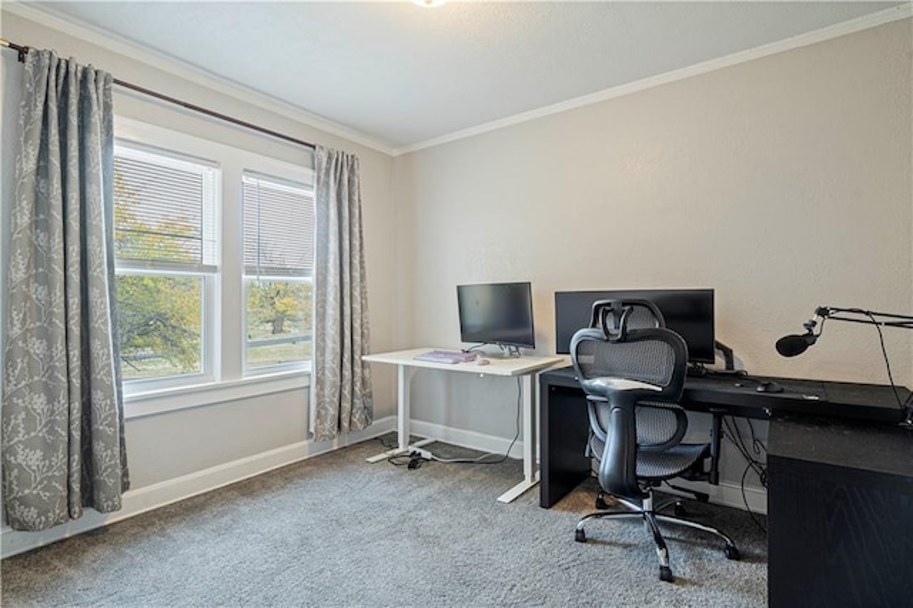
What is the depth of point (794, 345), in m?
1.898
